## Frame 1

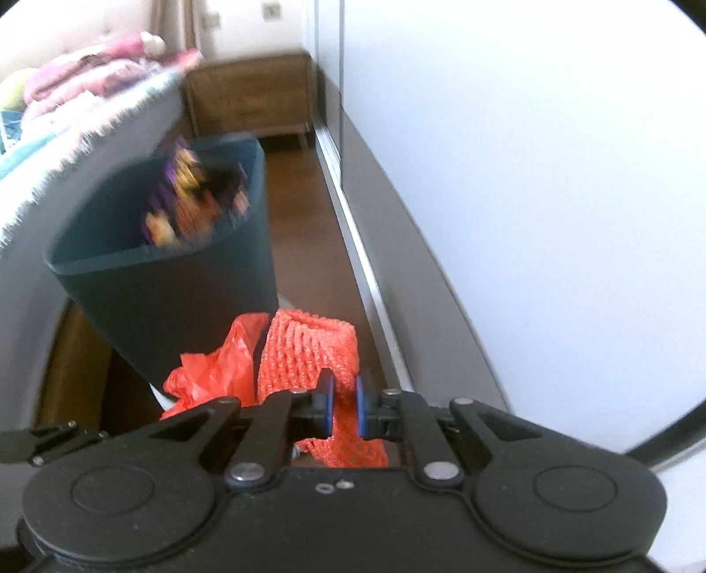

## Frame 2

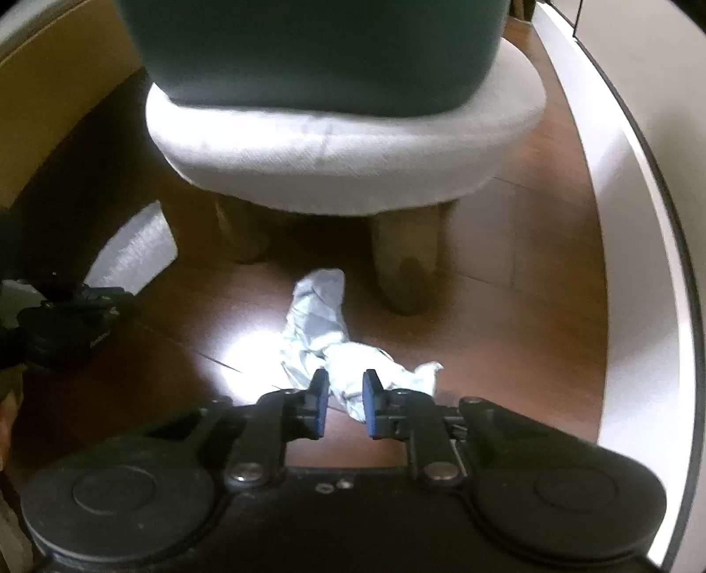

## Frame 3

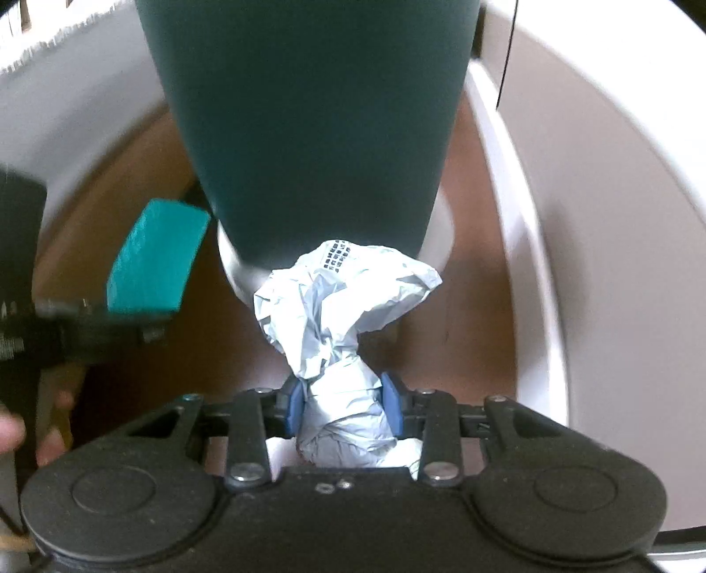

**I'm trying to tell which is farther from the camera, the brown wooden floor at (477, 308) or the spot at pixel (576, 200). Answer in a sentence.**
The brown wooden floor at (477, 308) is farther.

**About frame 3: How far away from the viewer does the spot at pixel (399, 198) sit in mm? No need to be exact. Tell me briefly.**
Approximately 240 millimeters.

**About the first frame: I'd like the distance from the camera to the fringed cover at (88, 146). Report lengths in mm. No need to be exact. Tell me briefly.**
405 millimeters from the camera.

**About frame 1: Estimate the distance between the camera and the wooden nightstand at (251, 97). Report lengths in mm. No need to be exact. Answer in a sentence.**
I'd estimate 990 millimeters.

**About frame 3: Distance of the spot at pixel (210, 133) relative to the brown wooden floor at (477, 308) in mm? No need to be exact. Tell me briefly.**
About 433 millimeters, straight-line.

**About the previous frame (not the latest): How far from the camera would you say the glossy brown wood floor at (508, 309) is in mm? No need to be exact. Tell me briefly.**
Estimated at 279 millimeters.

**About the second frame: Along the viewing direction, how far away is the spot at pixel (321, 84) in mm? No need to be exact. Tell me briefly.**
Around 131 millimeters.

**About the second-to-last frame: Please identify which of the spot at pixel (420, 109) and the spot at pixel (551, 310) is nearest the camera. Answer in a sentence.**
The spot at pixel (420, 109) is the nearer one.

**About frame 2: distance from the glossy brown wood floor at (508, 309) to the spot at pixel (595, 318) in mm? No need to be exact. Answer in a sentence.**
It comes to 100 millimeters.

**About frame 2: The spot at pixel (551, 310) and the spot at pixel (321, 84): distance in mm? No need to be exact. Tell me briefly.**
Around 275 millimeters, point to point.

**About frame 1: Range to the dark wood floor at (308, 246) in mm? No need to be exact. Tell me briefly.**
Roughly 854 millimeters from the viewpoint.

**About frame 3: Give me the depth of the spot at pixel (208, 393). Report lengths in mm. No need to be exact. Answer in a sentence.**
Its depth is about 420 millimeters.

